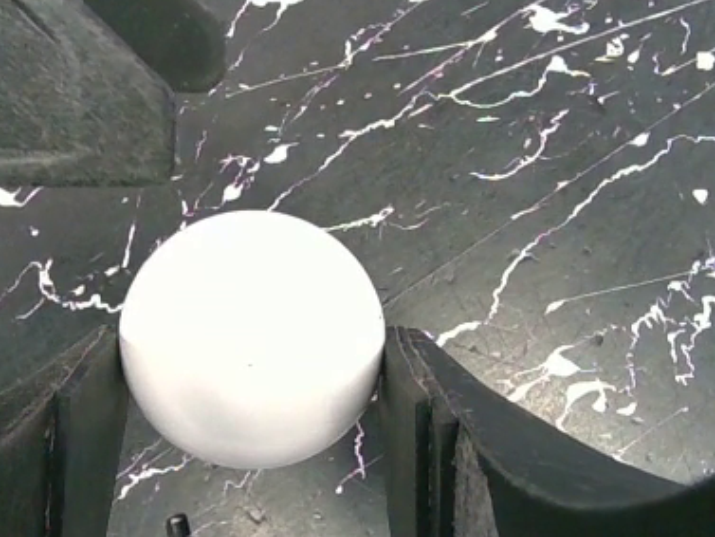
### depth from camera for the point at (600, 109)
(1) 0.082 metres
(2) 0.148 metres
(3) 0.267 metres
3

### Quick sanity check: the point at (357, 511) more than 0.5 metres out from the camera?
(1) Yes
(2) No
2

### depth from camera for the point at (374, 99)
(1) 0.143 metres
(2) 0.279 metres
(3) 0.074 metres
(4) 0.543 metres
2

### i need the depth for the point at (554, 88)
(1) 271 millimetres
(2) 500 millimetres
1

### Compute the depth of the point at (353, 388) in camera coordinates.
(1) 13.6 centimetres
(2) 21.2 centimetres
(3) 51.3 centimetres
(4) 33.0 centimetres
1

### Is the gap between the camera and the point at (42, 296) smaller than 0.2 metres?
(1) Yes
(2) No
2

